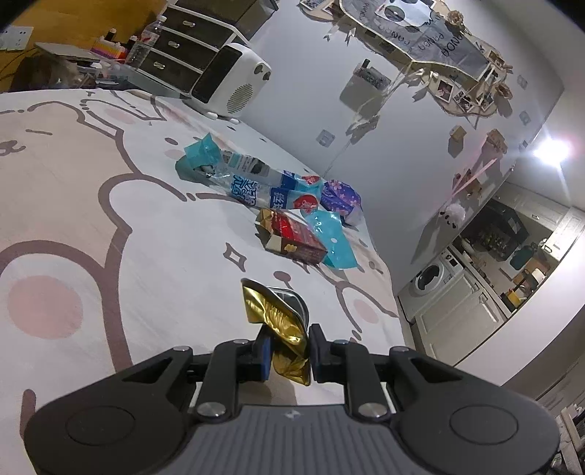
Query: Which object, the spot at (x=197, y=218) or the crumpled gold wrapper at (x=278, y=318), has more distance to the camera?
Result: The spot at (x=197, y=218) is farther.
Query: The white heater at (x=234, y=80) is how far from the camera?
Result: 24.2 inches, roughly.
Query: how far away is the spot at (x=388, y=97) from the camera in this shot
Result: Approximately 32.5 inches.
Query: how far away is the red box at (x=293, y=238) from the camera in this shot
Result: The depth is 12.4 inches.
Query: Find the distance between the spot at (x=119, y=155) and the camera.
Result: The depth is 9.8 inches.
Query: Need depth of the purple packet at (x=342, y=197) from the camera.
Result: Approximately 24.6 inches.
